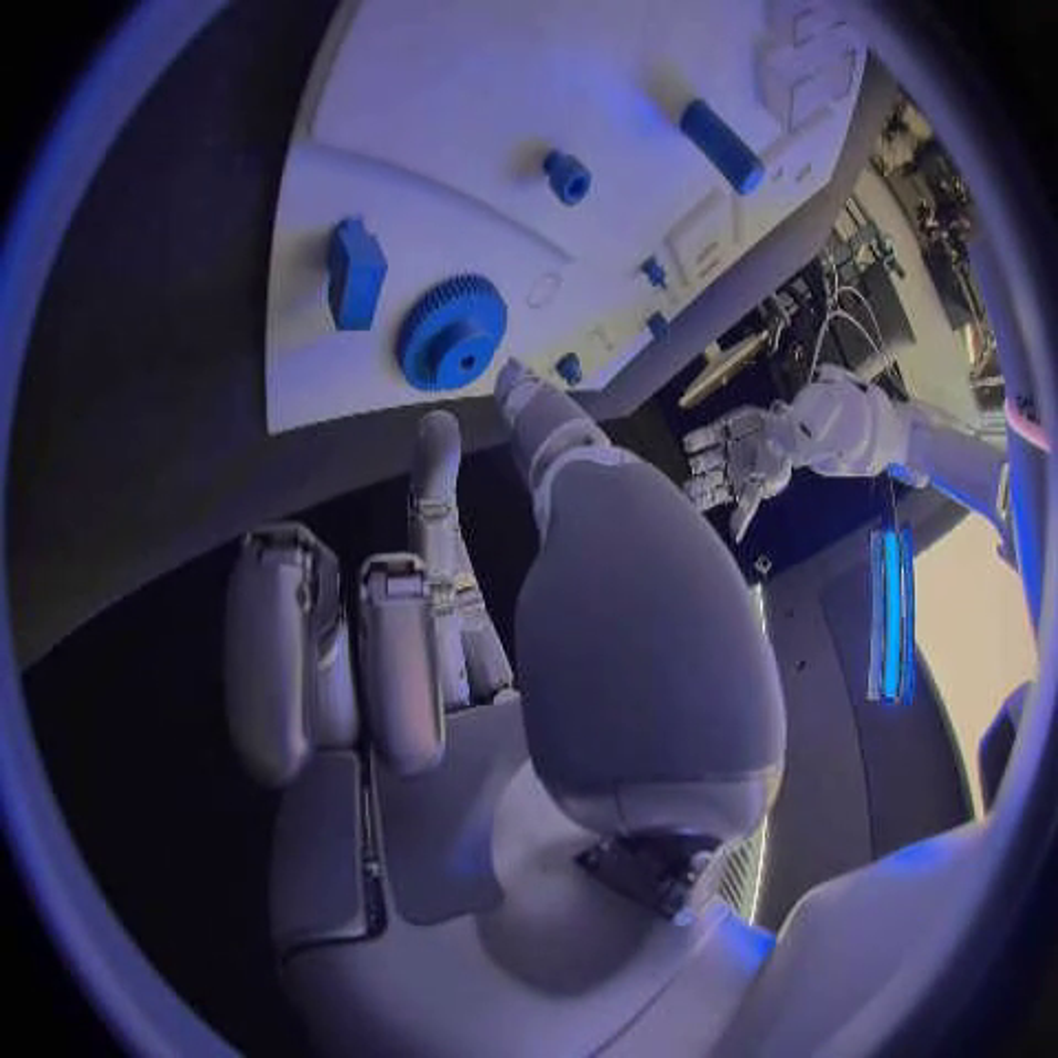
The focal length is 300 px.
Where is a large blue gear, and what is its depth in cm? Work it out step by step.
Location: (450, 340)
Edges: (408, 379), (495, 292)
Apparent size = √((495 - 408)² + (379 - 292)²) = 123 px
Physical size ≈ 5.6 cm
Depth = focal length · physical size / apparent size = 300 · 5.6 / 123 = 13.7 cm
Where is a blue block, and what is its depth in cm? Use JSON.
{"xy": [358, 265], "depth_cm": 6.3}
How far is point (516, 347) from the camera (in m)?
0.201
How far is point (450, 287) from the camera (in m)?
0.118
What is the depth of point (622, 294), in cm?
21.4
